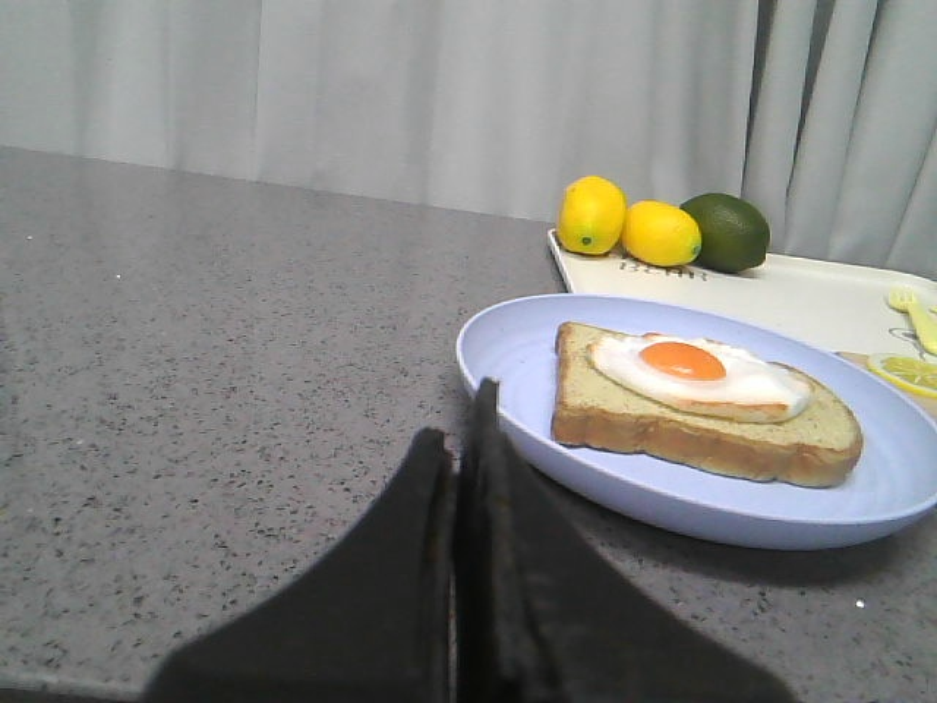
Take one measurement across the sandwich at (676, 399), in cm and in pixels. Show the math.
Actual span ≈ 14.0 cm
Opposite edges: (557, 377), (862, 435)
Span in the image = √((862 - 557)² + (435 - 377)²) = 310 px
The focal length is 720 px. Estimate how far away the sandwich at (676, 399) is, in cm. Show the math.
Distance from the camera = focal length · actual span / span in the image = 720 · 14.0 / 310 = 32.5 cm
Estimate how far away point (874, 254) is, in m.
0.810
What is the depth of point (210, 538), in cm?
24.1
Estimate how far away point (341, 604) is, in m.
0.068
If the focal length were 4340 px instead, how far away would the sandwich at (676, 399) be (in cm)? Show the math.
Distance from the camera = focal length · actual span / span in the image = 4340 · 14.0 / 310 = 196.0 cm
